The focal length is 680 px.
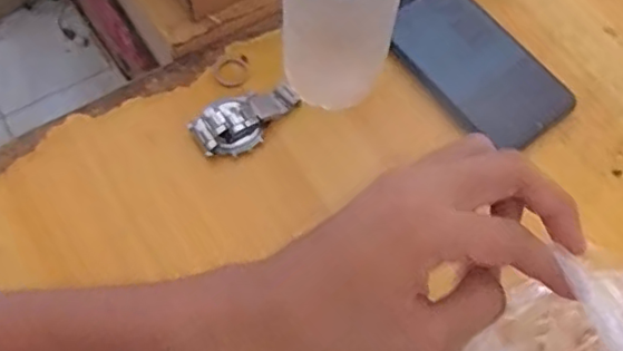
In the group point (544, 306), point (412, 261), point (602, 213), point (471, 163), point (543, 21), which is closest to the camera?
point (412, 261)

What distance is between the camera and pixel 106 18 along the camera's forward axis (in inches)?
47.71

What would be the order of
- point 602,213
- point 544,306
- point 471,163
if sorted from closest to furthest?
1. point 471,163
2. point 544,306
3. point 602,213

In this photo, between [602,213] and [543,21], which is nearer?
[602,213]

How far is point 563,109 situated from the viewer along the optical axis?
1.458ft

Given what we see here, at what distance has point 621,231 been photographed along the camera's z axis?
15.98 inches

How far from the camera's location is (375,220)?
26.6 cm

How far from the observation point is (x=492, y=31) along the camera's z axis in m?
0.464

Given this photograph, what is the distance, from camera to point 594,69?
0.462 m

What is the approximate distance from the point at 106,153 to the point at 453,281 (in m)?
0.236

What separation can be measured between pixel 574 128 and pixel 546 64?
0.053 metres

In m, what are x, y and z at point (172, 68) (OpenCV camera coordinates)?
(-0.092, -0.071, 0.457)

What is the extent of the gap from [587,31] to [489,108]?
0.355 feet

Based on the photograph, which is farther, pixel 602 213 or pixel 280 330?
pixel 602 213

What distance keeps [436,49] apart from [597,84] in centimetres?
11.6

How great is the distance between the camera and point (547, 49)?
1.532 feet

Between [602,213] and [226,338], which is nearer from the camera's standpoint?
[226,338]

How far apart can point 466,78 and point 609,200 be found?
11.8 centimetres

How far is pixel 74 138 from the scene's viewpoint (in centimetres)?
42.8

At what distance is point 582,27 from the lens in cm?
47.6

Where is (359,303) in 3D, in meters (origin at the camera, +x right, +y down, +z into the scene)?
(0.018, 0.048, 0.258)

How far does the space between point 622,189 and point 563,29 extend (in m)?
0.128

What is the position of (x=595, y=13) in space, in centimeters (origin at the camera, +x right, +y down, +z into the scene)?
(20.7, -11.8, 48.1)
